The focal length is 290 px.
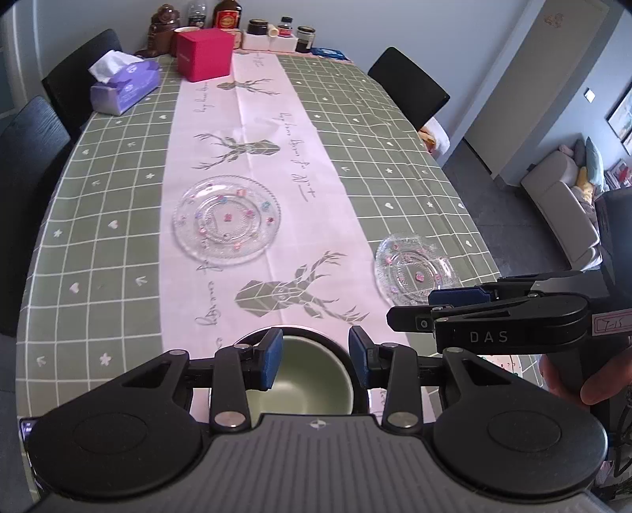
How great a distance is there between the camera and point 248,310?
34.2 cm

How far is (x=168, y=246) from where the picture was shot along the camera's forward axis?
35.7 cm

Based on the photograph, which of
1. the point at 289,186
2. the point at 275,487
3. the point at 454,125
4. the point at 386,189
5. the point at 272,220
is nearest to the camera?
the point at 275,487

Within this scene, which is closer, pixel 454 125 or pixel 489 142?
pixel 454 125

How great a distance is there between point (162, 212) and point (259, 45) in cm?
79.2

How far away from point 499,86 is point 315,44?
2.19 metres

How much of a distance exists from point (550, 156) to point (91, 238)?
3.00m

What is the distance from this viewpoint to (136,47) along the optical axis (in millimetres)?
657

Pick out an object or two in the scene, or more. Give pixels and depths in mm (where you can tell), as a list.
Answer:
- large clear glass plate (226, 219)
- red box (203, 55): 552 mm
- smaller glass plate (415, 272)
- pale green bowl (311, 382): 252 mm
- dark metal bowl (359, 398): 226 mm
- phone (28, 425)

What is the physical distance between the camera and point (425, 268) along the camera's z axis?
1.483 feet

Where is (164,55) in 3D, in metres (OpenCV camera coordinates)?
(-0.487, -0.667, 0.674)

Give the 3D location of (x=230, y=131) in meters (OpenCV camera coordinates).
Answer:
(-0.167, -0.255, 0.514)

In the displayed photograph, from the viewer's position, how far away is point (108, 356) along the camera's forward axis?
0.860ft

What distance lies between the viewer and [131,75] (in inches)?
17.78

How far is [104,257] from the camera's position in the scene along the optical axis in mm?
319

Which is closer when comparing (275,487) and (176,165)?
(275,487)

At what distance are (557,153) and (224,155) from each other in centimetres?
274.8

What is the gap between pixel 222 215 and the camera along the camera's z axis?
0.40m
